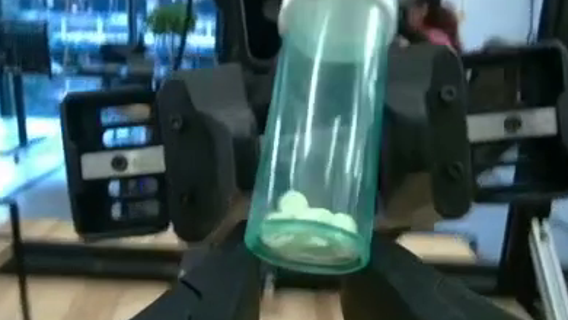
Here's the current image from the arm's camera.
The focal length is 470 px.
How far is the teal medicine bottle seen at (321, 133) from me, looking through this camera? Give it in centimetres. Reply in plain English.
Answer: The camera is 9.3 centimetres from the teal medicine bottle seen at (321, 133).
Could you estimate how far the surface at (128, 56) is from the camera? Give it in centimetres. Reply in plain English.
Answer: Roughly 398.0 centimetres from the viewpoint.
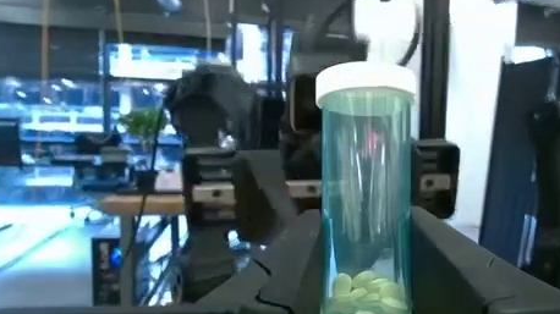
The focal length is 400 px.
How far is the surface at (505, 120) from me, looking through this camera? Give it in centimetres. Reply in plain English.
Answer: The camera is 309.7 centimetres from the surface at (505, 120).
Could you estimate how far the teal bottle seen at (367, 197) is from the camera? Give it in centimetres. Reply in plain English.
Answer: Roughly 9.6 centimetres from the viewpoint.
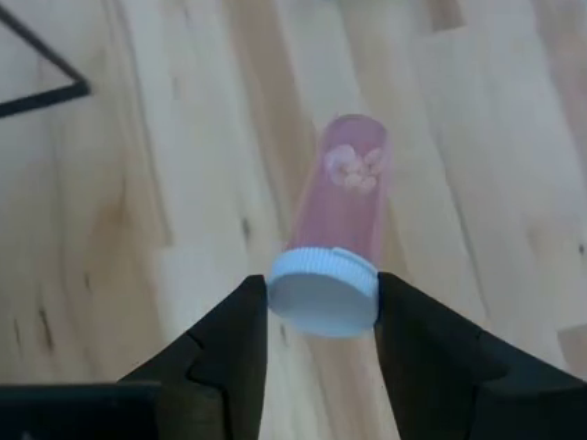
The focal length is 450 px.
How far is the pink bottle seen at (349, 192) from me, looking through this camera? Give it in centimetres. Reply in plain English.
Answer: The camera is 11.6 centimetres from the pink bottle seen at (349, 192).
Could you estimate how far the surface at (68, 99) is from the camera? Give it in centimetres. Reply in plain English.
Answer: Roughly 32.3 centimetres from the viewpoint.
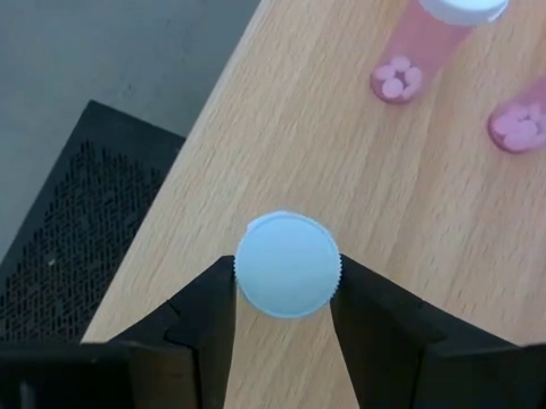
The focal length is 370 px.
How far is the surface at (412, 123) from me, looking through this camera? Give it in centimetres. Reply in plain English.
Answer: The camera is 16.1 centimetres from the surface at (412, 123).
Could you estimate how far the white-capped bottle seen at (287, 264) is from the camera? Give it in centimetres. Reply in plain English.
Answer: Roughly 9.0 centimetres from the viewpoint.
